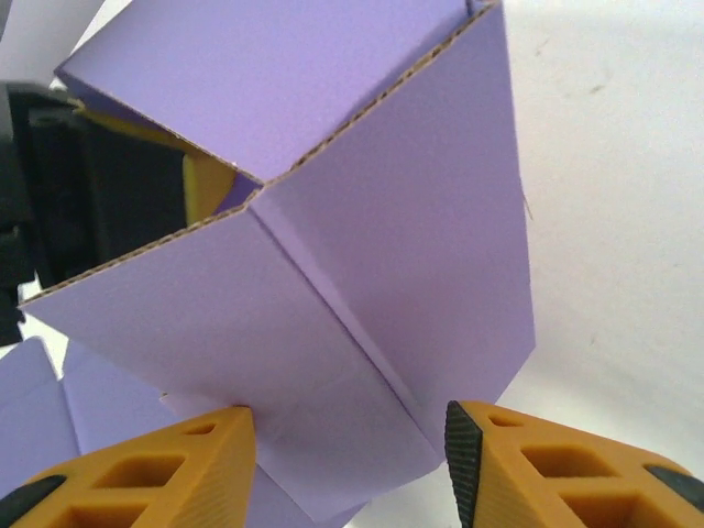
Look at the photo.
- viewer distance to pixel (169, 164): 0.14 m
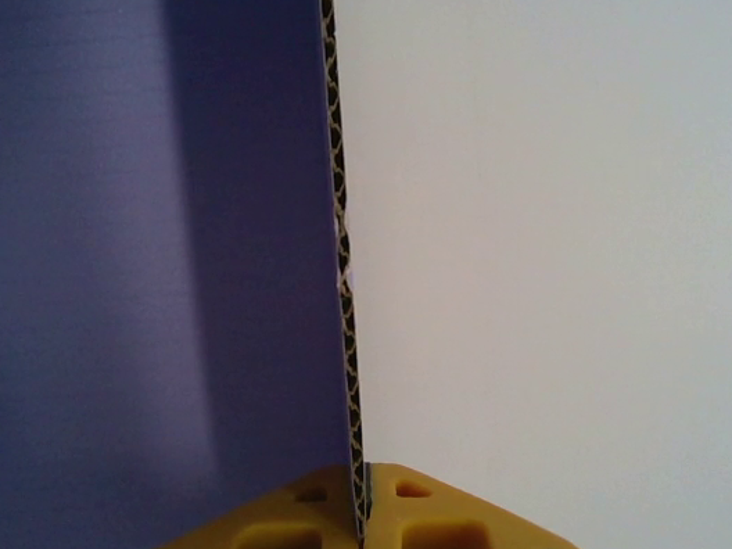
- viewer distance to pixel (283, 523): 0.07 m
